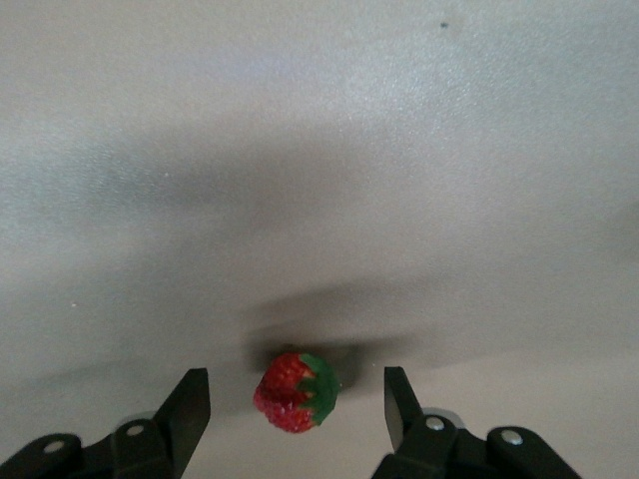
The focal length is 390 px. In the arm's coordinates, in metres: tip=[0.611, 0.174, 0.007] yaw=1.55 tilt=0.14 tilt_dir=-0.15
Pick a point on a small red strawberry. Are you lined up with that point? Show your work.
Small red strawberry: at (298, 388)
Where the gripper would land: (296, 381)
Offset right in the picture ≈ 0.002 m
Offset up in the picture ≈ 0.002 m
Picture right, in the arm's axes = (cos(yaw), sin(yaw)) = (cos(1.55), sin(1.55)) = (0.021, 1.000)
Picture up, in the arm's axes = (-sin(yaw), cos(yaw)) = (-1.000, 0.021)
Move = offset right × picture right + offset up × picture up = 0.002 × (0.021, 1.000) + 0.002 × (-1.000, 0.021) = (-0.002, 0.002) m
Target = tip + move = (0.611, 0.174) + (-0.002, 0.002) = (0.609, 0.176) m
Distance to move = √((-0.002)² + 0.002²) = 0.003 m
Lined up (within 0.02 m)? 0.003 < 0.02, so yes
